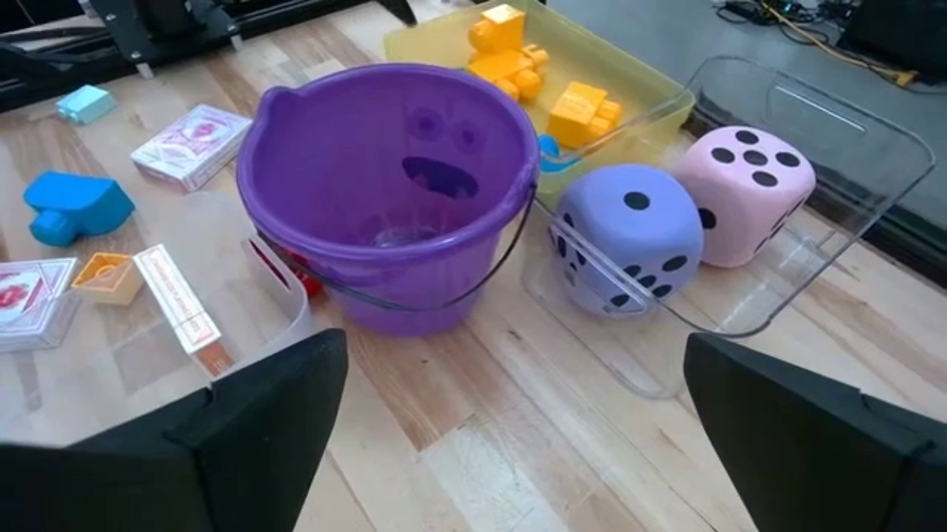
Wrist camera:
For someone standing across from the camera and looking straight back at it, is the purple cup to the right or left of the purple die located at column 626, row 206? Right.
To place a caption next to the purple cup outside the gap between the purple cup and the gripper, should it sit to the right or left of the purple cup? Left.
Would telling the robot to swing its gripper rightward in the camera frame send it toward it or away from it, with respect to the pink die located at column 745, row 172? Toward it.
